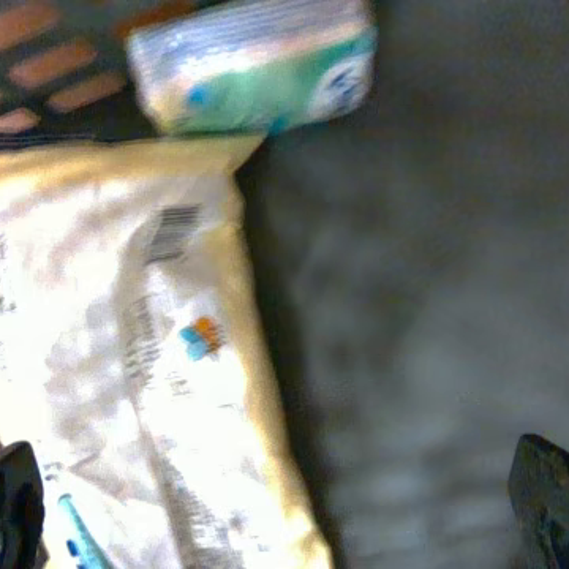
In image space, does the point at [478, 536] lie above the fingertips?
No.
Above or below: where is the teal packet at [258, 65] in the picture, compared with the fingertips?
In the picture, the teal packet at [258, 65] is above the fingertips.
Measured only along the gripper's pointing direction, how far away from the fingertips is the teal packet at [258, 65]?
10.6 cm from the fingertips.
